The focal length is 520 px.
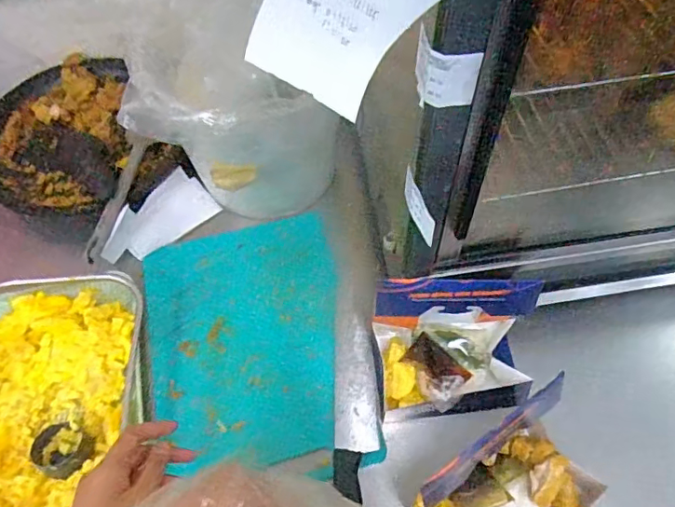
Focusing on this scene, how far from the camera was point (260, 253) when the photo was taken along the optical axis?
742 mm

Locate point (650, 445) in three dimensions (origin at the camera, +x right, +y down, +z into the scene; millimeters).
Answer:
(616, 379, 998)

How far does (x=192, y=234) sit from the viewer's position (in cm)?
77.7

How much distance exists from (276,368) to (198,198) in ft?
0.935

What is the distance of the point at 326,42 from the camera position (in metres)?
0.270

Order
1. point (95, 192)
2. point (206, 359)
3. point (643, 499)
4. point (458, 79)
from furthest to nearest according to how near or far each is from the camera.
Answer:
point (643, 499)
point (95, 192)
point (206, 359)
point (458, 79)

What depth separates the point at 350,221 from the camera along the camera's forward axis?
771mm

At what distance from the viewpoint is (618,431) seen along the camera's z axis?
1042 millimetres

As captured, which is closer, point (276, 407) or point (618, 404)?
point (276, 407)

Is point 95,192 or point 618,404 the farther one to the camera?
point 618,404

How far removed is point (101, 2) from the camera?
82.2 cm

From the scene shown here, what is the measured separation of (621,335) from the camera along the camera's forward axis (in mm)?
1009

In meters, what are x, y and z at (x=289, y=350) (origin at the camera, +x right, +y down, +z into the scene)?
(-0.061, 0.123, 0.666)

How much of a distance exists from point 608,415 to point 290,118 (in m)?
0.889

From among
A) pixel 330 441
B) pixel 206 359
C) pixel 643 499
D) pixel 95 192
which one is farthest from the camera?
pixel 643 499

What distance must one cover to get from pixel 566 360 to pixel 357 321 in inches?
25.41

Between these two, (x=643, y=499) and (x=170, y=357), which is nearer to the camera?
(x=170, y=357)

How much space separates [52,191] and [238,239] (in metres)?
0.265

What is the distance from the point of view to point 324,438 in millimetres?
600

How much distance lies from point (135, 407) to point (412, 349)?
1.083ft

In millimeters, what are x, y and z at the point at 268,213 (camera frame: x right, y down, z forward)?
(-104, -60, 801)

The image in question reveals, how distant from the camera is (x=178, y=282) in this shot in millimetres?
696

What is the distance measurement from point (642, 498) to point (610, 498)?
6.5 centimetres
